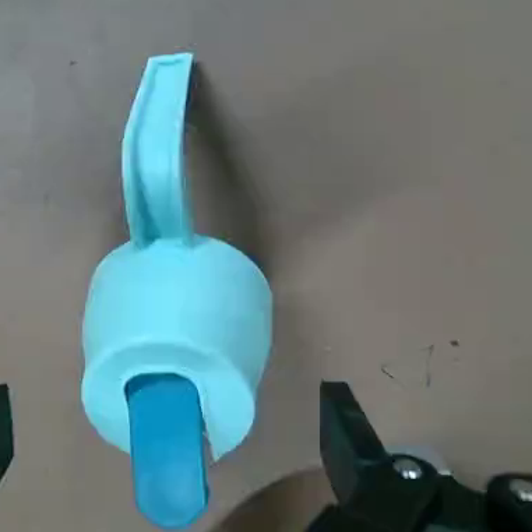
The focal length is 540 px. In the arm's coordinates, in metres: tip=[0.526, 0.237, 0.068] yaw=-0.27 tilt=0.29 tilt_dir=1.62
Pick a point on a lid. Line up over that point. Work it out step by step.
Lid: at (176, 317)
Where the gripper would land: (168, 391)
Offset right in the image ≈ 0.003 m
Offset up in the image ≈ 0.020 m
Image right, in the arm's axes = (cos(yaw), sin(yaw)) = (cos(-0.27), sin(-0.27)) = (0.964, -0.267)
Image up, in the arm's axes = (-sin(yaw), cos(yaw)) = (0.267, 0.964)
Move = offset right × image right + offset up × image up = 0.003 × (0.964, -0.267) + 0.020 × (0.267, 0.964) = (0.008, 0.018) m
Target = tip + move = (0.526, 0.237) + (0.008, 0.018) = (0.534, 0.255) m
Length of the move = √(0.008² + 0.018²) = 0.01970 m
Already lined up (within 0.02 m)? 0.01970 < 0.02, so yes
